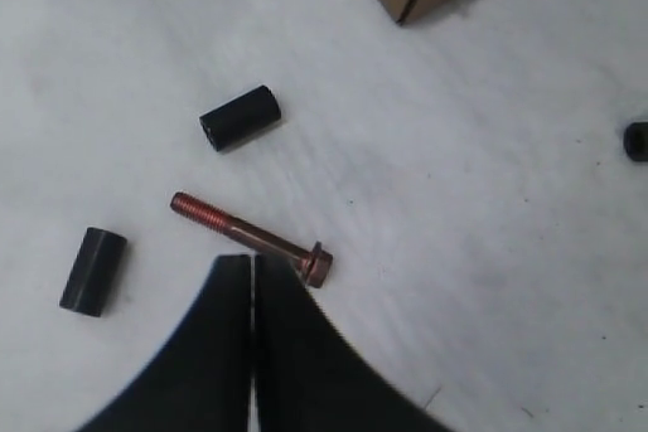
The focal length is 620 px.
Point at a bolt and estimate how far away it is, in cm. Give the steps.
Location: (313, 263)
Edges: (184, 192), (328, 271)
Size in the image = sqrt((328 - 184)^2 + (271 - 192)^2) = 164 px
Physical size ≈ 7.0 cm
Depth = focal length * physical size / size in the image = 620 * 7.0 / 164 = 26.5 cm
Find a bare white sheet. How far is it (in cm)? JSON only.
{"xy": [49, 11], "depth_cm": 30.0}
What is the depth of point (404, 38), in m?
0.30
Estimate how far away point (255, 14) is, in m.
0.30
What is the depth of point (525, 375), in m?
0.26
